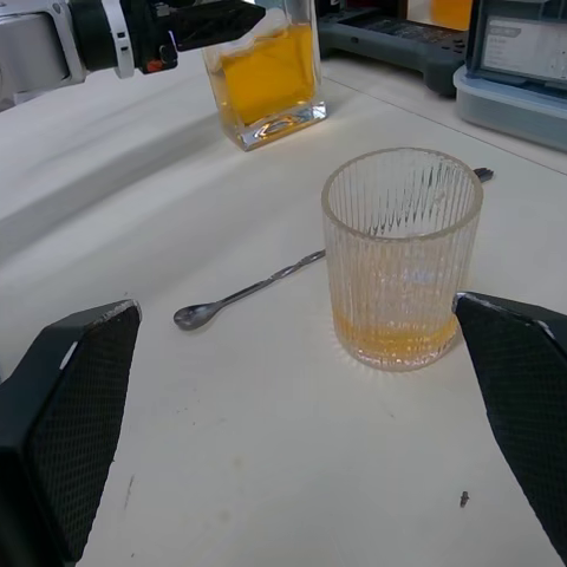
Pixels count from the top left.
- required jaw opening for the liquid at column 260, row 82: 88 mm
